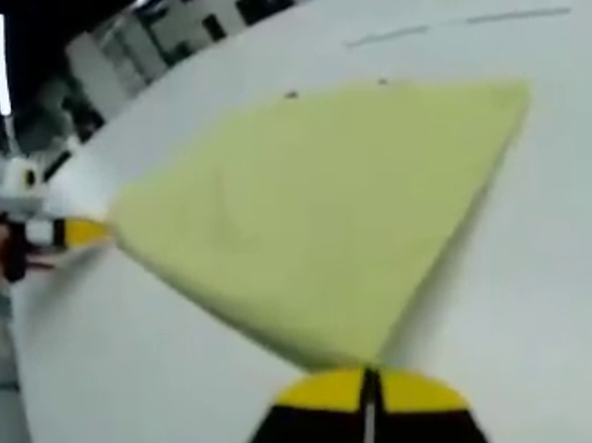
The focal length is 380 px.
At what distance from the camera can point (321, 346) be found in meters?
0.14

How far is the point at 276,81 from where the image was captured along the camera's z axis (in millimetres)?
499

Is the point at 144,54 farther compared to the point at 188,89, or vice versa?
the point at 144,54

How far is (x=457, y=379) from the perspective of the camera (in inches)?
4.50

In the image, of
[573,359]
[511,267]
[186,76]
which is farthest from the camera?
[186,76]

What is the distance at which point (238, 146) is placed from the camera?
1.224 ft

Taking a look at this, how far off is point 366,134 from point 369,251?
0.12 metres

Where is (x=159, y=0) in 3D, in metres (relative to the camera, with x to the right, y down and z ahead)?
(-2.157, -3.122, 4.622)

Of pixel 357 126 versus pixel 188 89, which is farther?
pixel 188 89

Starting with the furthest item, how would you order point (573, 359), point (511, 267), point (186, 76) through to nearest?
1. point (186, 76)
2. point (511, 267)
3. point (573, 359)

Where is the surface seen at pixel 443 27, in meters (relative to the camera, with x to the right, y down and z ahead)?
(0.160, -0.218, 0.361)

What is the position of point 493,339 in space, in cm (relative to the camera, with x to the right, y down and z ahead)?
(6.8, 4.4, 11.7)

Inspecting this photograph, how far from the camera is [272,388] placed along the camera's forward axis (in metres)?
0.15

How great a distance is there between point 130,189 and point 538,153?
477mm

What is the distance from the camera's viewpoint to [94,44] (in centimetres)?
474.3

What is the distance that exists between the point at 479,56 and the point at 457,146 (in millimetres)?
134

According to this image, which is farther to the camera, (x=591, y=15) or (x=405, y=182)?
(x=591, y=15)

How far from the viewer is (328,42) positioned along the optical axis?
1.760ft

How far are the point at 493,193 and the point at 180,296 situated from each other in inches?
7.78

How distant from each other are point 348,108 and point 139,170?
36.5 centimetres

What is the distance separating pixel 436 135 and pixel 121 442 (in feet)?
0.86

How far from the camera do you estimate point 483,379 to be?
10.9 centimetres

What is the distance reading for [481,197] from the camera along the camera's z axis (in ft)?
0.55
